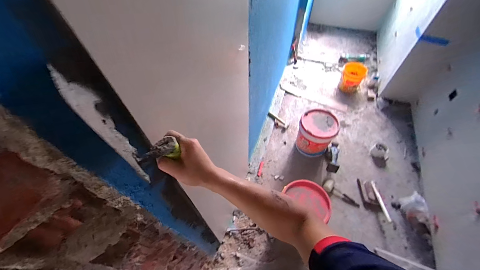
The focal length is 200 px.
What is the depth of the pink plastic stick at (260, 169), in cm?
181.9
